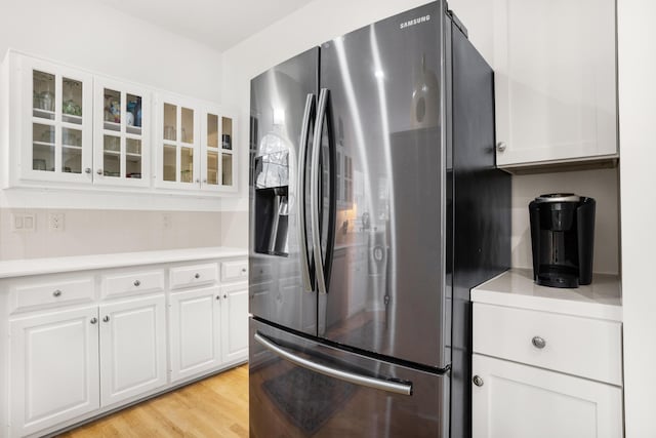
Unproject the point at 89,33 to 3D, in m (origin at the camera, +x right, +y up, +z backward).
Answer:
(-1.72, 1.34, -2.59)

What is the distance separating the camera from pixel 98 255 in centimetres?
253

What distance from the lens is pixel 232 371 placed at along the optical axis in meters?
2.77

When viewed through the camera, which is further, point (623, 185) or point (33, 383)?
point (33, 383)

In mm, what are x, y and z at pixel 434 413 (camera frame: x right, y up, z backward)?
(319, -586, -1083)

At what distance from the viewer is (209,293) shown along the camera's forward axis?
262cm

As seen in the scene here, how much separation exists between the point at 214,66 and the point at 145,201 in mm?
1461

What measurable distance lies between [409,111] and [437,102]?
0.09m

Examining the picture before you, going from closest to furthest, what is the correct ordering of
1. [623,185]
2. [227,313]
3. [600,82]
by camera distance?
[623,185] < [600,82] < [227,313]

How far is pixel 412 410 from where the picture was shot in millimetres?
1119

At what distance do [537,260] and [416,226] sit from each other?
600 millimetres

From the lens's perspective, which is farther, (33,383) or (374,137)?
(33,383)

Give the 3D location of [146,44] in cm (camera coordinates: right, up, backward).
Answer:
(-147, 140, -290)

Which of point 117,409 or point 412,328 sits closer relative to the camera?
point 412,328

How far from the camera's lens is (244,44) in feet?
10.6

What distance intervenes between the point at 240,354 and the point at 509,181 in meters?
2.28

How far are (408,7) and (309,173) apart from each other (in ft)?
4.65

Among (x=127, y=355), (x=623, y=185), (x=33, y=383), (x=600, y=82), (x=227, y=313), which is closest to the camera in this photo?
(x=623, y=185)

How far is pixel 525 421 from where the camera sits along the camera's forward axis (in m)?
1.15

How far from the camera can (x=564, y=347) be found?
109 centimetres

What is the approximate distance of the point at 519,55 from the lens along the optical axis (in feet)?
4.69

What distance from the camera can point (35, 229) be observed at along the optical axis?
2.33 m

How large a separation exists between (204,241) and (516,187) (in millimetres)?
2585
